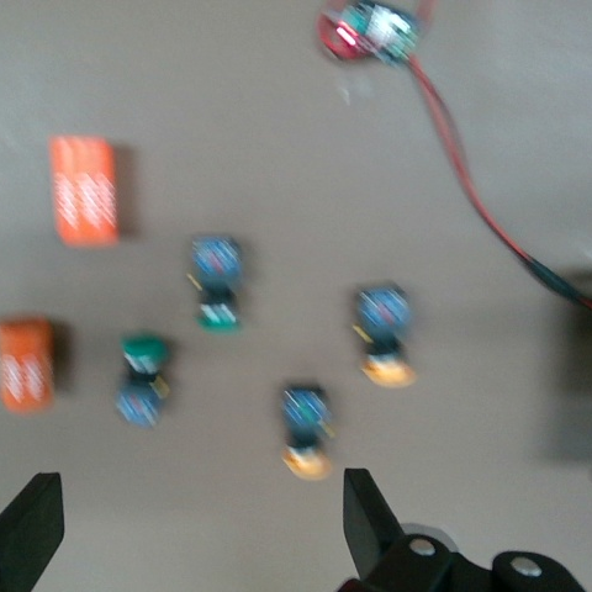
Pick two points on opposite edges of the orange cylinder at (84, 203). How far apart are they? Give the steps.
Real size ~ 8.6 cm
Endpoints: (80, 137), (88, 245)
Size in pixels = sqrt((88 - 80)**2 + (245 - 137)**2) = 108 px
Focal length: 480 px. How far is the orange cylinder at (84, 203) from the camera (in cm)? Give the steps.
Distance from the camera = focal length * real size / size in pixels = 480 * 8.6 / 108 = 38.2 cm
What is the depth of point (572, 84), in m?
0.355
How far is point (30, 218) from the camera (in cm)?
43.2
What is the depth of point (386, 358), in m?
0.404
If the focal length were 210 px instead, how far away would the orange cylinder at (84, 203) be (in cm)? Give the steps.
Distance from the camera = focal length * real size / size in pixels = 210 * 8.6 / 108 = 16.7 cm
